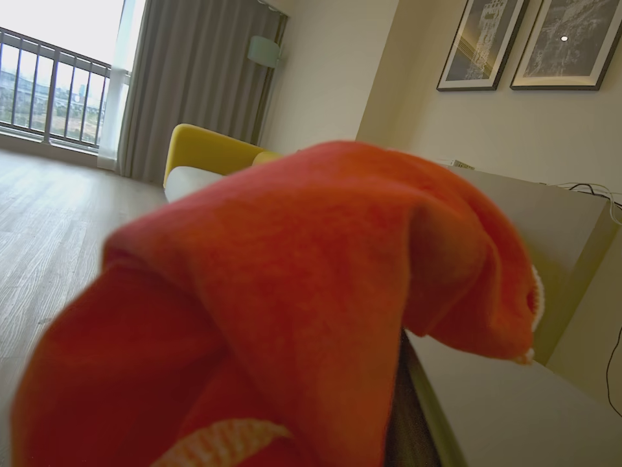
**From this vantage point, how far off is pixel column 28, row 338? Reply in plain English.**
Pixel column 28, row 338 appears at a camera distance of 899 millimeters.

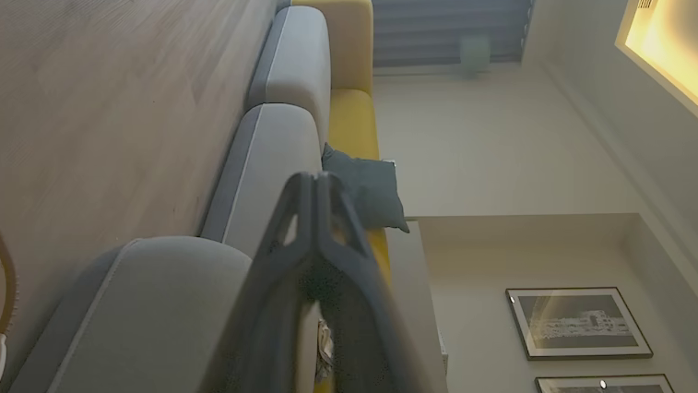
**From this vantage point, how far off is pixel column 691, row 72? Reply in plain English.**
Pixel column 691, row 72 appears at a camera distance of 2708 millimeters.

